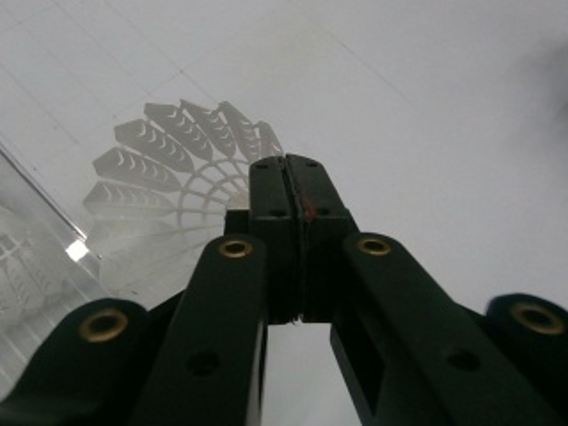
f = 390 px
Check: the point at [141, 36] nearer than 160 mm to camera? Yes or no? No
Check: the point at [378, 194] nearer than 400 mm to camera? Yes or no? Yes
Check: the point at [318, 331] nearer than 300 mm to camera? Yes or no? Yes
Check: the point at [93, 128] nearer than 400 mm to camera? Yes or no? Yes
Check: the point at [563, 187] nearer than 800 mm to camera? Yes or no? Yes
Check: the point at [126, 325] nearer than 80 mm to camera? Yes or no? Yes
